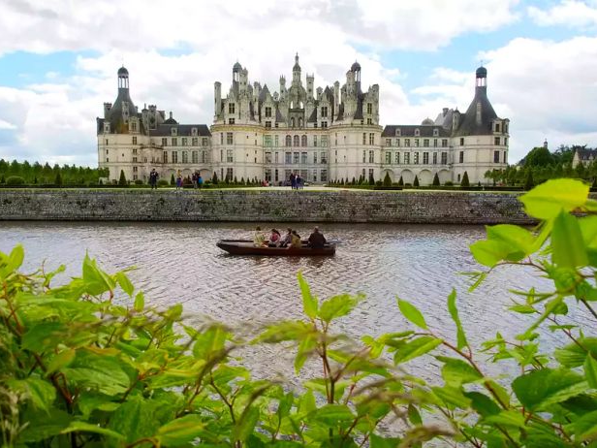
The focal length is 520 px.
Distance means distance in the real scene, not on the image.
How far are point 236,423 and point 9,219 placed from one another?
38711 mm

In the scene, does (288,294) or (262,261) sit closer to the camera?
(288,294)

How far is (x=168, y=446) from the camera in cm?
105

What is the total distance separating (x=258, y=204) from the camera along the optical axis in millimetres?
35271

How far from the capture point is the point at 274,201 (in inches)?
1394

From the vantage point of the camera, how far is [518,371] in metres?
8.72

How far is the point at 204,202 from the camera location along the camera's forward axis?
3543 centimetres

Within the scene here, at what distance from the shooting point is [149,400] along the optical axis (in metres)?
1.24

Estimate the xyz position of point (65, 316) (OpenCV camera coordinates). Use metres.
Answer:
(-0.58, 0.23, 1.27)

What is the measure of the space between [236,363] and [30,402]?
8337mm

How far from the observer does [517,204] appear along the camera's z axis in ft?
113

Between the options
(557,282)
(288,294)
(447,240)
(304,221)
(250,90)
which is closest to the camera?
(557,282)

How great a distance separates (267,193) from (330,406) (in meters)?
34.5

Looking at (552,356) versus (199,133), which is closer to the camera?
(552,356)

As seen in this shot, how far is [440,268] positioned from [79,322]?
59.5 ft

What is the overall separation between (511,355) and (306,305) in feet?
2.43

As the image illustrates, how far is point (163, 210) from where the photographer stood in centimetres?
3513

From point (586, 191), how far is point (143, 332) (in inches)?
54.0

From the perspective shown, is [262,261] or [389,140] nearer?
[262,261]

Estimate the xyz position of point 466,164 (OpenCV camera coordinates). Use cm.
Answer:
(2318, -823, 7153)

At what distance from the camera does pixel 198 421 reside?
112 cm

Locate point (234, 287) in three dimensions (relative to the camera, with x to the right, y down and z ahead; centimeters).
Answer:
(-188, 185, 1499)

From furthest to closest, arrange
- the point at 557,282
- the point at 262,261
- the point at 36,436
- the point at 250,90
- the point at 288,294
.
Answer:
1. the point at 250,90
2. the point at 262,261
3. the point at 288,294
4. the point at 557,282
5. the point at 36,436
